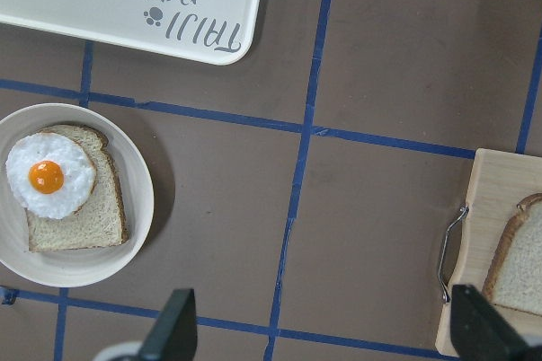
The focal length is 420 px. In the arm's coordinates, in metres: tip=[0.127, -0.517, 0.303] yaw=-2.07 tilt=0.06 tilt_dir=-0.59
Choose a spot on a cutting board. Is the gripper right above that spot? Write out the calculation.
Cutting board: at (504, 177)
Spot straight below the gripper: (299, 183)
Error right in the image ~ 0.220 m
Error up in the image ~ 0.005 m
Image right, in the arm's axes = (cos(yaw), sin(yaw)) = (cos(-2.07), sin(-2.07)) = (-0.479, -0.878)
Image up, in the arm's axes = (-sin(yaw), cos(yaw)) = (0.878, -0.479)
Move = error right * image right + error up * image up = 0.220 * (-0.479, -0.878) + 0.005 * (0.878, -0.479) = (-0.101, -0.196) m
New position = tip + move = (0.127, -0.517) + (-0.101, -0.196) = (0.026, -0.713) m
Length of the move = sqrt((-0.101)**2 + (-0.196)**2) = 0.220 m
Lined up (within 0.02 m)? 0.220 >= 0.02, so no
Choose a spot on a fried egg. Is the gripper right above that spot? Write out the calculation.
Fried egg: at (50, 172)
Spot straight below the gripper: (299, 183)
Error right in the image ~ -0.259 m
Error up in the image ~ 0.022 m
Image right, in the arm's axes = (cos(yaw), sin(yaw)) = (cos(-2.07), sin(-2.07)) = (-0.479, -0.878)
Image up, in the arm's axes = (-sin(yaw), cos(yaw)) = (0.878, -0.479)
Move = error right * image right + error up * image up = -0.259 * (-0.479, -0.878) + 0.022 * (0.878, -0.479) = (0.143, 0.217) m
New position = tip + move = (0.127, -0.517) + (0.143, 0.217) = (0.270, -0.300) m
Length of the move = sqrt(0.143**2 + 0.217**2) = 0.260 m
Lined up (within 0.02 m)? 0.260 >= 0.02, so no
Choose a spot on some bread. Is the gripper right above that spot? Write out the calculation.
Bread: at (530, 279)
Spot straight below the gripper: (299, 183)
Error right in the image ~ 0.249 m
Error up in the image ~ -0.108 m
Image right, in the arm's axes = (cos(yaw), sin(yaw)) = (cos(-2.07), sin(-2.07)) = (-0.479, -0.878)
Image up, in the arm's axes = (-sin(yaw), cos(yaw)) = (0.878, -0.479)
Move = error right * image right + error up * image up = 0.249 * (-0.479, -0.878) + (-0.108) * (0.878, -0.479) = (-0.214, -0.167) m
New position = tip + move = (0.127, -0.517) + (-0.214, -0.167) = (-0.087, -0.684) m
Length of the move = sqrt((-0.214)**2 + (-0.167)**2) = 0.271 m
Lined up (within 0.02 m)? 0.271 >= 0.02, so no
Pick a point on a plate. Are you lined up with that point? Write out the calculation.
Plate: at (66, 268)
Spot straight below the gripper: (299, 183)
Error right in the image ~ -0.260 m
Error up in the image ~ -0.088 m
Image right, in the arm's axes = (cos(yaw), sin(yaw)) = (cos(-2.07), sin(-2.07)) = (-0.479, -0.878)
Image up, in the arm's axes = (-sin(yaw), cos(yaw)) = (0.878, -0.479)
Move = error right * image right + error up * image up = -0.260 * (-0.479, -0.878) + (-0.088) * (0.878, -0.479) = (0.047, 0.270) m
New position = tip + move = (0.127, -0.517) + (0.047, 0.270) = (0.174, -0.247) m
Length of the move = sqrt(0.047**2 + 0.270**2) = 0.274 m
Lined up (within 0.02 m)? 0.274 >= 0.02, so no
